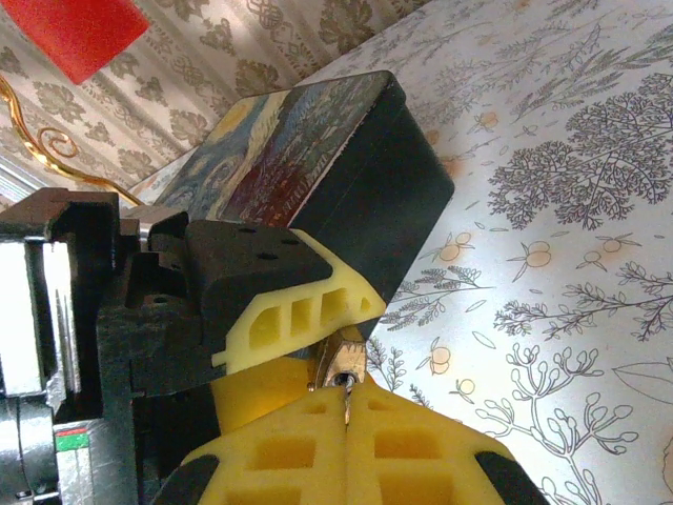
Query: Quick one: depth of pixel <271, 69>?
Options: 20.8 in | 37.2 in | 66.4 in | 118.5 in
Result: 20.8 in
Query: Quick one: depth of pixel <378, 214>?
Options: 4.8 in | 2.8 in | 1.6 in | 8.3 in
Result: 8.3 in
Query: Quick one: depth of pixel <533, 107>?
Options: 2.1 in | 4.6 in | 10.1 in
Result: 10.1 in
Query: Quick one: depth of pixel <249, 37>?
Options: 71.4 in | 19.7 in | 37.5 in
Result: 19.7 in
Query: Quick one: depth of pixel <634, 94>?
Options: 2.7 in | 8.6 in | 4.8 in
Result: 8.6 in
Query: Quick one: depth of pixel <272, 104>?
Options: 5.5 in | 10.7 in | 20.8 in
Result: 10.7 in
